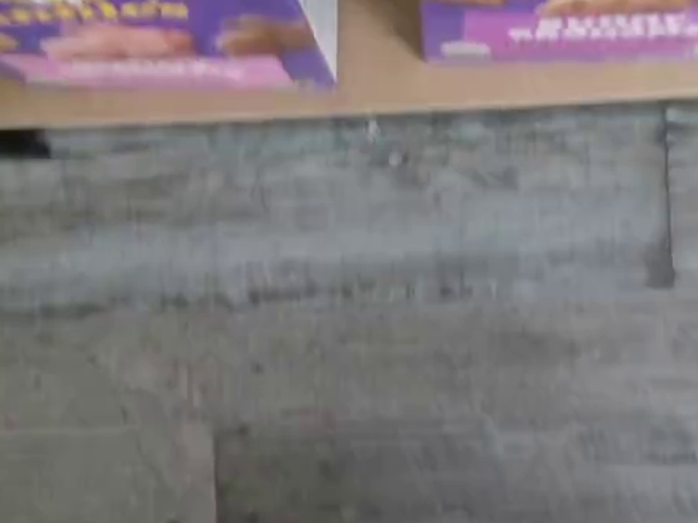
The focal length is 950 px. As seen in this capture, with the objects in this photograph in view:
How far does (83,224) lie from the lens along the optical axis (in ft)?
1.683

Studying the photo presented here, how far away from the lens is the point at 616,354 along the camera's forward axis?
484mm

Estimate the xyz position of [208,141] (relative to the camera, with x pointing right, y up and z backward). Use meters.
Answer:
(-0.074, 0.063, -0.508)

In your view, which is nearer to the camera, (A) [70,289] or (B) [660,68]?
(B) [660,68]

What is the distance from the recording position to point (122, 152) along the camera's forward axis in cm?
51.2

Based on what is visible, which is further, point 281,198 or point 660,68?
point 281,198

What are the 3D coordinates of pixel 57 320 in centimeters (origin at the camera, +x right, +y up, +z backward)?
(-15.5, -3.2, -51.2)

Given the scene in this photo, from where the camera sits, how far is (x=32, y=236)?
1.690 ft

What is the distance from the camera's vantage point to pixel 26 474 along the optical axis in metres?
0.511

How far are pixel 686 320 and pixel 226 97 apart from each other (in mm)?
253

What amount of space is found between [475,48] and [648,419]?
212 mm

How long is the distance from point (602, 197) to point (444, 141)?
0.278 feet

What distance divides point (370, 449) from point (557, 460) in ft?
0.315

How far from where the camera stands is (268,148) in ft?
1.656

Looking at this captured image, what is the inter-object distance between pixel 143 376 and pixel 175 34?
0.240 m

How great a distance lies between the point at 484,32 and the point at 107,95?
0.174 m

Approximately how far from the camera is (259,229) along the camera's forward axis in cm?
50.4

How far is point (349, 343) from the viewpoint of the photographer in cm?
49.7

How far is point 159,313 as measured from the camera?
1.664 feet

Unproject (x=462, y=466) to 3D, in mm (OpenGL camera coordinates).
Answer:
(59, -106, -489)

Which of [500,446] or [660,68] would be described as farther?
[500,446]
